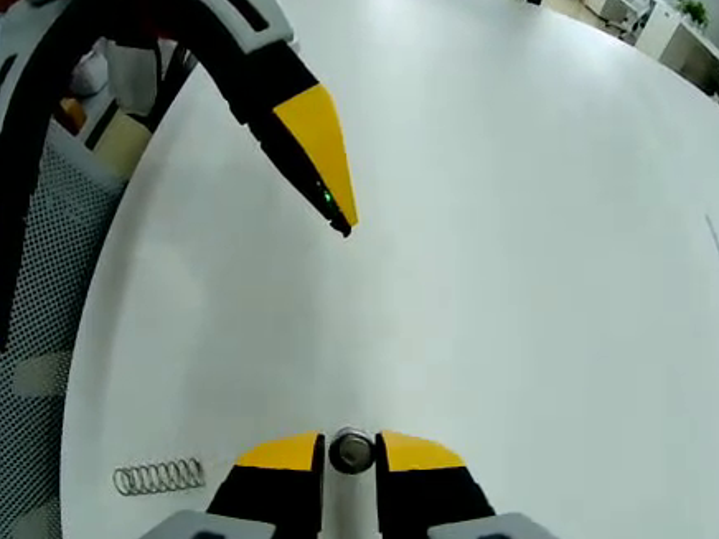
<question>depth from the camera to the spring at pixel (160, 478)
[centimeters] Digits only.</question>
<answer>13.9</answer>
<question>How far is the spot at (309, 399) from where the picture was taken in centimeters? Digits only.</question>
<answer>16.5</answer>
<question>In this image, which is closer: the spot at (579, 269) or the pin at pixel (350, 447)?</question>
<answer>pin at pixel (350, 447)</answer>
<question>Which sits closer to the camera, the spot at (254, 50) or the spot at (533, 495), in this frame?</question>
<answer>spot at (254, 50)</answer>
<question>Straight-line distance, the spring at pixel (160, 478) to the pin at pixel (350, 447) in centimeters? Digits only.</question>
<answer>11.5</answer>
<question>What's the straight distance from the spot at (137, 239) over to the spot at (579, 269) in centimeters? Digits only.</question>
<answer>29.9</answer>
